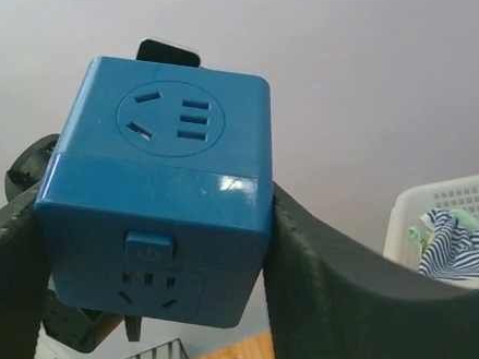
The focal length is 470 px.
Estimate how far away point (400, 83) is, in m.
0.74
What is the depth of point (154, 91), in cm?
13.8
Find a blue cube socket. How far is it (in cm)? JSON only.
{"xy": [153, 205], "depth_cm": 11.3}
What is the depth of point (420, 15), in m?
0.72
